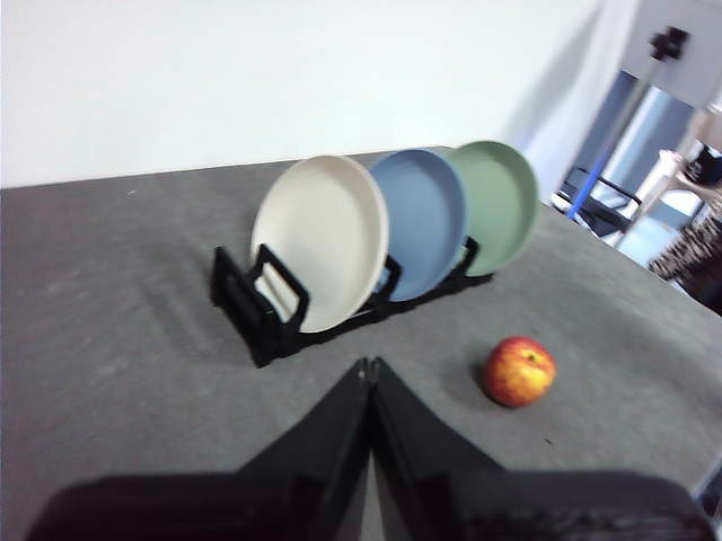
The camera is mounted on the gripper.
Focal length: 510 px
How close are the fingertips to the plate rack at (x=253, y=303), distance-wise? Answer in a sentence.
Answer:
The plate rack is located 41.2 cm from the end effector's fingertips.
